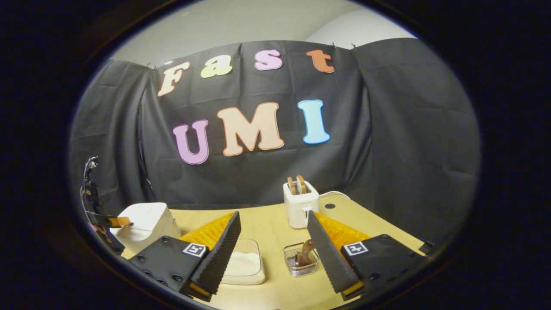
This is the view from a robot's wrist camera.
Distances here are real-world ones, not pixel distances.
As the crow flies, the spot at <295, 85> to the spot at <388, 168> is 89.0 cm.
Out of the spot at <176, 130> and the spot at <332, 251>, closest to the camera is the spot at <332, 251>.
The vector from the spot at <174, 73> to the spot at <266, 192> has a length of 123.5 cm.
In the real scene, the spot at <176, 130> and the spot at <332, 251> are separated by 95.7 cm, point to point.
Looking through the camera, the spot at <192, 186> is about 73.7 cm away.
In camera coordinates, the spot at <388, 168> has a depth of 71.1 cm.
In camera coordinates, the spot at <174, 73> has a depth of 65.2 cm.
